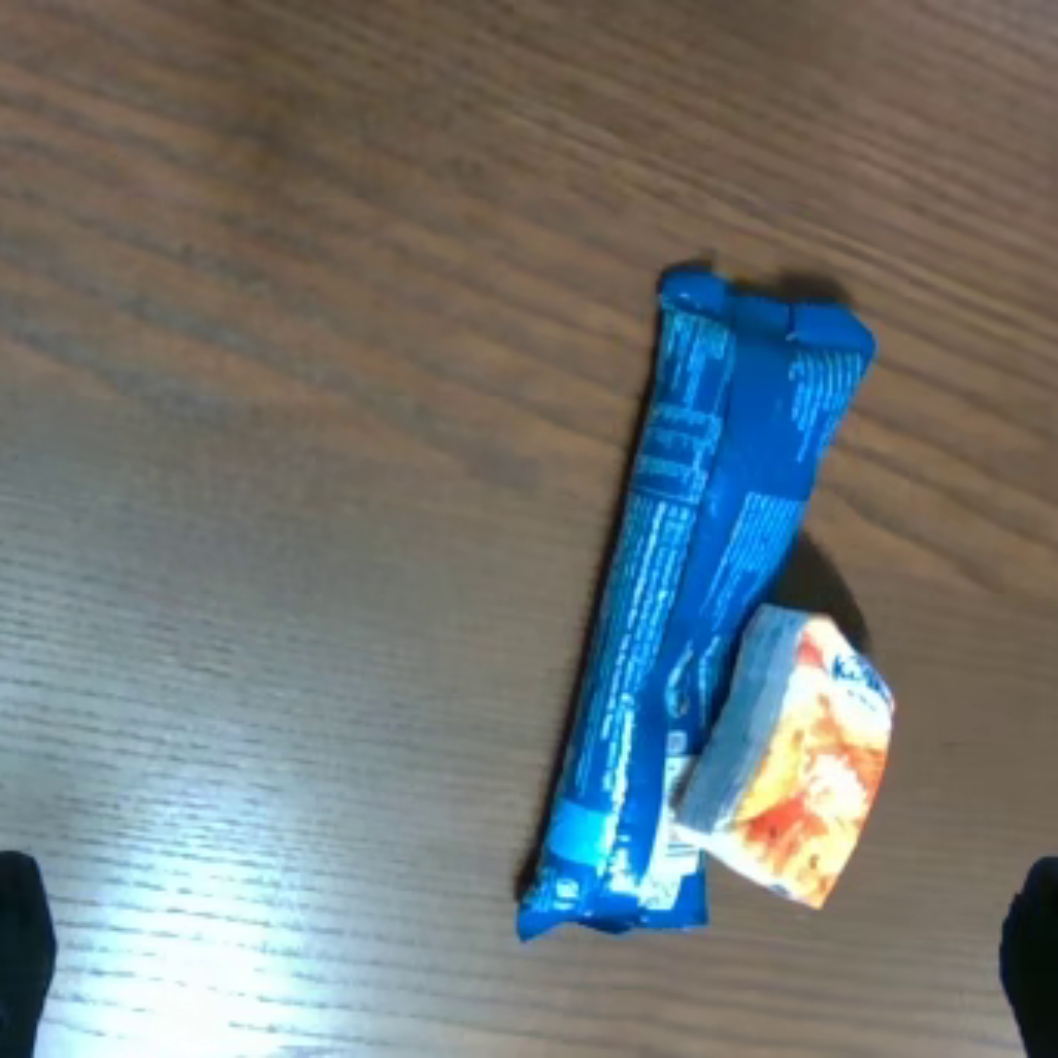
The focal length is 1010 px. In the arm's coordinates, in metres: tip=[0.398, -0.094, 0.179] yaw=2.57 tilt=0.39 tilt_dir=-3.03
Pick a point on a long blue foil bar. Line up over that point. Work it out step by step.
Long blue foil bar: pixel (765, 357)
Where the gripper would land: (303, 542)
Gap right in the image ≈ 0.122 m
Gap up in the image ≈ 0.051 m
Image right, in the arm's axes = (cos(yaw), sin(yaw)) = (cos(2.57), sin(2.57)) = (-0.841, 0.541)
Image up, in the arm's axes = (-sin(yaw), cos(yaw)) = (-0.541, -0.841)
Move = gap right × image right + gap up × image up = 0.122 × (-0.841, 0.541) + 0.051 × (-0.541, -0.841) = (-0.130, 0.023) m
Goal = tip + move = (0.398, -0.094) + (-0.130, 0.023) = (0.268, -0.071) m
Distance to move = √((-0.130)² + 0.023²) = 0.132 m
Lined up already (within 0.02 m)? 0.132 ≥ 0.02, so no
